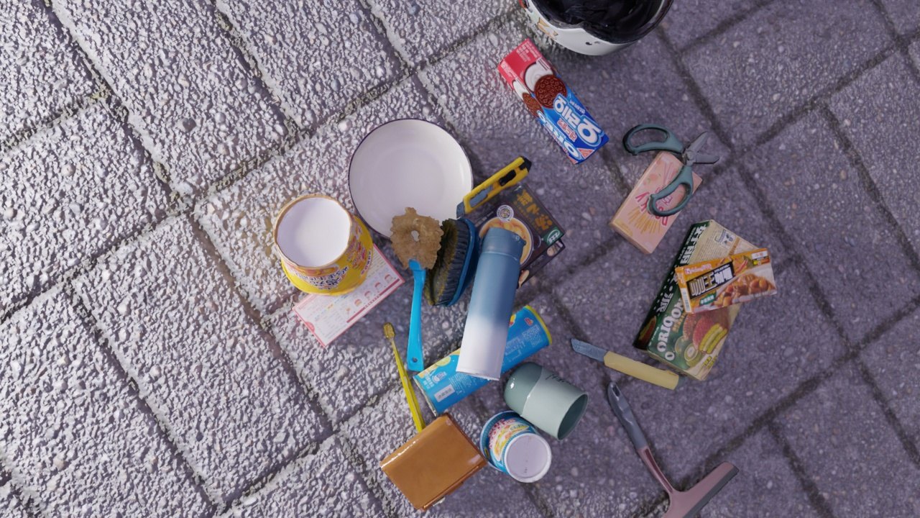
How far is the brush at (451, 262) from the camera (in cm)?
100.1
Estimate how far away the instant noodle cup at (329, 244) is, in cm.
93.8
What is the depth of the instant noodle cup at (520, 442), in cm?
99.2
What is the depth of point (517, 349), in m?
0.973
